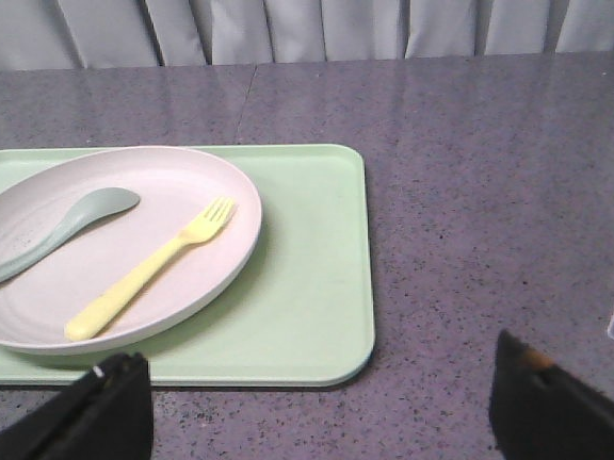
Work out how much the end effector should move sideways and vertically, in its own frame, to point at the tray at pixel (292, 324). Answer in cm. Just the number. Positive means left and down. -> +1.4, +9.9
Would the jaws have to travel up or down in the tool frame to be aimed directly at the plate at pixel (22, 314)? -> down
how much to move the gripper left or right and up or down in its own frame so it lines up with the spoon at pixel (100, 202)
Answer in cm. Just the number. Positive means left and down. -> +17.1, +4.7
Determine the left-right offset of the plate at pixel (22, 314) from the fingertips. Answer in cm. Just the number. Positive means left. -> +19.6
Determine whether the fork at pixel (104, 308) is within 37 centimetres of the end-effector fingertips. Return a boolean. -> True
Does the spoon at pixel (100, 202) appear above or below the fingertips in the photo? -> Above
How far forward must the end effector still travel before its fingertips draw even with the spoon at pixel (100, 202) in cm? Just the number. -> 30.9
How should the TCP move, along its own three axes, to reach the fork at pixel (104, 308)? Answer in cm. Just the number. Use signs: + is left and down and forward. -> +13.8, +9.2, +21.3
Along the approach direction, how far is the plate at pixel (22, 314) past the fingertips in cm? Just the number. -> 21.8
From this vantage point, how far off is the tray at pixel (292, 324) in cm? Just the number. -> 34.2
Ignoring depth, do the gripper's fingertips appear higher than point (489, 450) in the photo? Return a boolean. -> True
